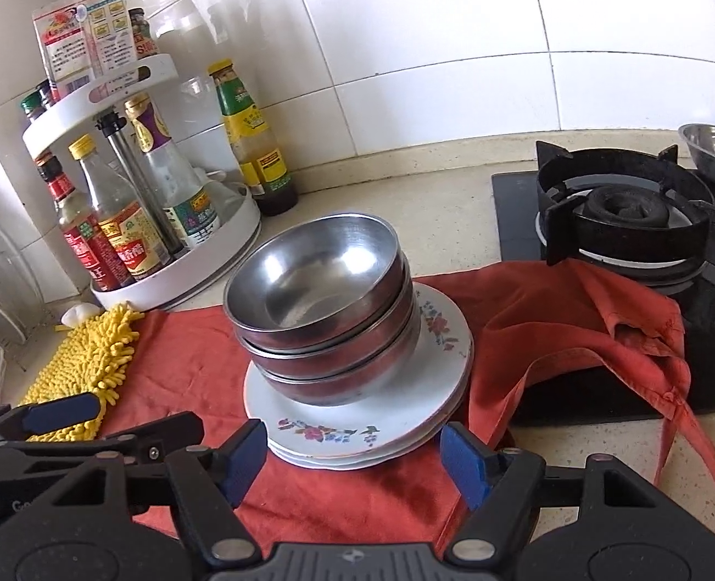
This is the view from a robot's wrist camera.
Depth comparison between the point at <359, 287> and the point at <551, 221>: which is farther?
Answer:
point at <551, 221>
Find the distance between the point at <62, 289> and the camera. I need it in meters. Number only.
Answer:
0.600
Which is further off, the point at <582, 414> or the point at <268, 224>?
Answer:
point at <268, 224>
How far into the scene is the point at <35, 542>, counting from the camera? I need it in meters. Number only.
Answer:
0.041
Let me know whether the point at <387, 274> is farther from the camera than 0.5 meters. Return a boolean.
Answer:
false
